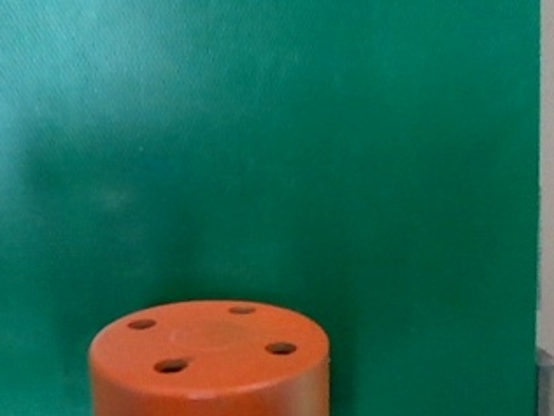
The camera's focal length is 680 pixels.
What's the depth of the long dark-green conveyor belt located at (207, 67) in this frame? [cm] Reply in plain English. It's about 15.5 centimetres away.
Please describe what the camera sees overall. A smooth green surface fills most of the view, with a pale glare toward the upper left. At the bottom, partly cut off by the frame, is a round orange object with holes in its top. A narrow strip of greyish background shows along the right edge.
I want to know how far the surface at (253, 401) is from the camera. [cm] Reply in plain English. Roughly 11.1 centimetres from the viewpoint.
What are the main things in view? A green surface and an orange cylindrical object with holes.
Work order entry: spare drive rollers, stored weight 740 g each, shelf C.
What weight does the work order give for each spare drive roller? 740 g
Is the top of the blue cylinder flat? The cylinder is orange, not blue, and its top looks flat with holes in it.
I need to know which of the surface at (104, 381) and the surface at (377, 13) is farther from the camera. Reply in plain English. The surface at (377, 13) sits farther back.
